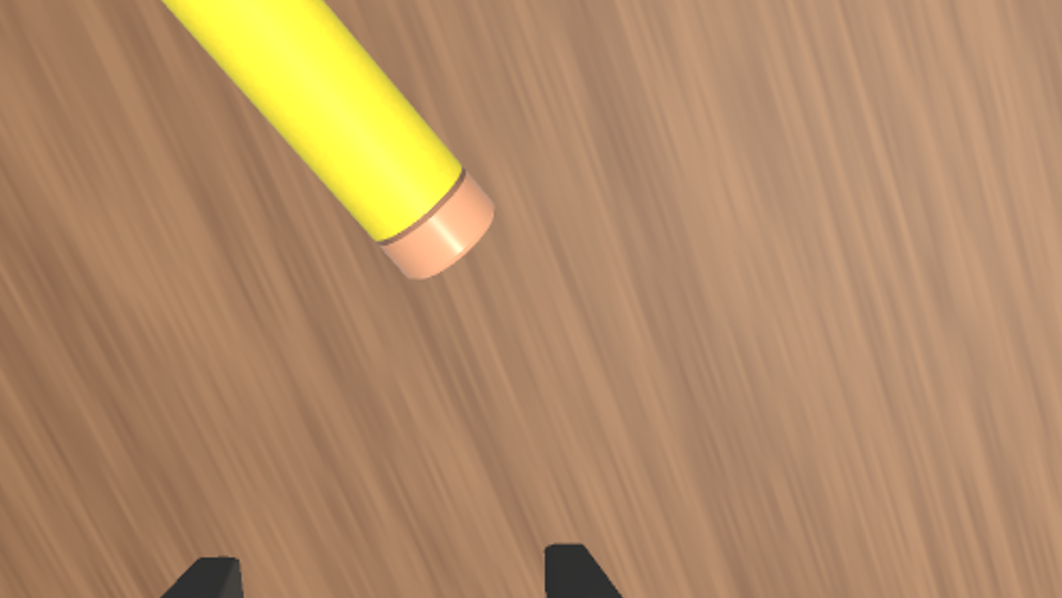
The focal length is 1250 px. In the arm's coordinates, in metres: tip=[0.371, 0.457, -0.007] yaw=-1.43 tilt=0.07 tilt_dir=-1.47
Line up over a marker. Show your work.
Marker: pixel (276, 39)
Spot straight below the gripper: (387, 276)
Error right in the picture ~ -0.012 m
Error up in the picture ~ 0.041 m
Picture right, in the arm's axes = (cos(yaw), sin(yaw)) = (cos(-1.43), sin(-1.43)) = (0.140, -0.990)
Picture up, in the arm's axes = (-sin(yaw), cos(yaw)) = (0.990, 0.140)
Move = error right * picture right + error up * picture up = -0.012 * (0.140, -0.990) + 0.041 * (0.990, 0.140) = (0.039, 0.018) m
Target = tip + move = (0.371, 0.457) + (0.039, 0.018) = (0.410, 0.475) m
Distance to move = sqrt(0.039**2 + 0.018**2) = 0.043 m
Lined up before moving (within 0.02 m)? 0.043 >= 0.02, so no
